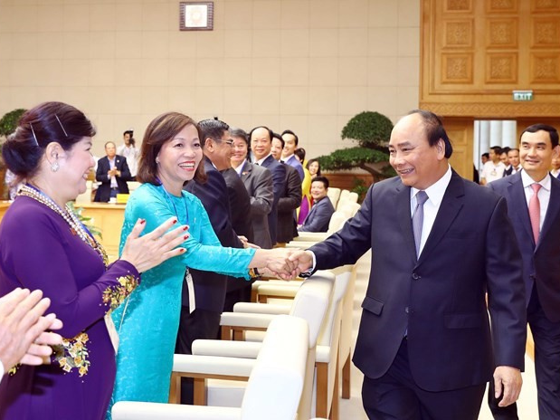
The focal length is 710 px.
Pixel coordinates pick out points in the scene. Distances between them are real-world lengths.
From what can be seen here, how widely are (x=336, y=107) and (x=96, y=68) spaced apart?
517 centimetres

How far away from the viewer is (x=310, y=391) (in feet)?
7.59

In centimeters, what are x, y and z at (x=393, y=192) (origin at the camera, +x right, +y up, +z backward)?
(42, 7, -262)

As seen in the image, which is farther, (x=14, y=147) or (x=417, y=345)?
(x=417, y=345)

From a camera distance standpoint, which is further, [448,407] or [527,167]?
[527,167]

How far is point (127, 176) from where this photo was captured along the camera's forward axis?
1194 cm

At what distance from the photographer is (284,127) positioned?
14.7 metres

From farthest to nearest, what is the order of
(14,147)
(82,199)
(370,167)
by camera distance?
(370,167) → (82,199) → (14,147)

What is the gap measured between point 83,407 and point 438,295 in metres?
1.20

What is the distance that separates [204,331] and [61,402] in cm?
160

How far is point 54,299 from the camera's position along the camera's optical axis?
6.06 ft

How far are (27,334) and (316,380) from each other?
175 centimetres

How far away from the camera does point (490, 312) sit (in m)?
2.49

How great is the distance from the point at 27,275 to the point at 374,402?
51.0 inches

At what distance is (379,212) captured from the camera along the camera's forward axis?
8.63 ft

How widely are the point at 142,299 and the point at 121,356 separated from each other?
22 centimetres

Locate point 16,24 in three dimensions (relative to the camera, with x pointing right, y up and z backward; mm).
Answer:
(-5672, 3987, -15399)

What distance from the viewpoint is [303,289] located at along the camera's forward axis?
224 cm

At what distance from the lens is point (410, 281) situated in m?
2.46

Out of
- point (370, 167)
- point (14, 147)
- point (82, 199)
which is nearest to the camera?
point (14, 147)

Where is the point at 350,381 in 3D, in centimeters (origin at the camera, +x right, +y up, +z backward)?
(47, -114, -474)

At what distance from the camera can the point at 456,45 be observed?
548 inches
